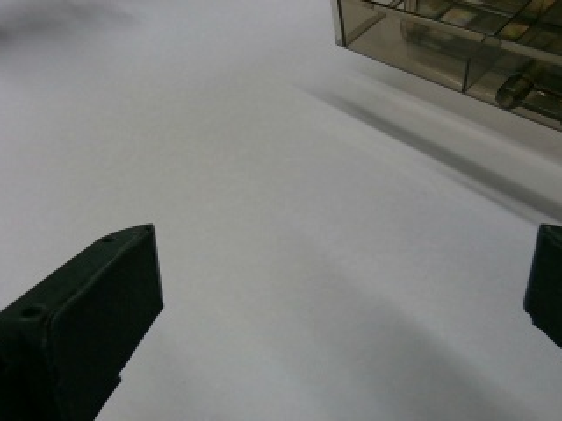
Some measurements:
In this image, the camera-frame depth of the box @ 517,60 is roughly 14 cm.
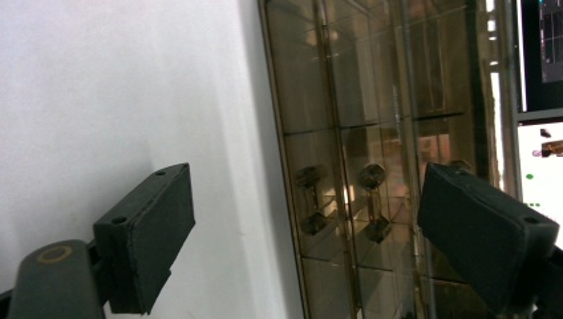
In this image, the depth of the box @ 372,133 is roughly 13 cm.
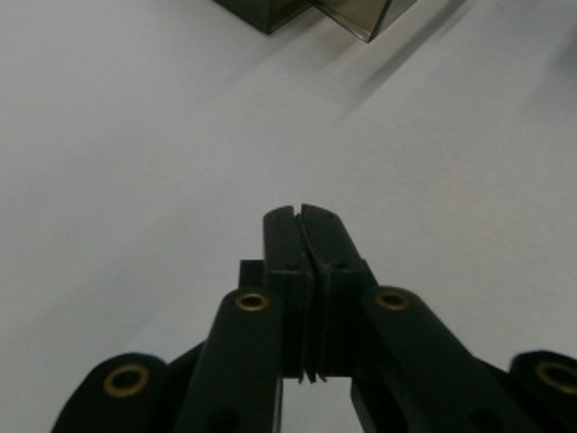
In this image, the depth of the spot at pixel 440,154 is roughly 24 cm.
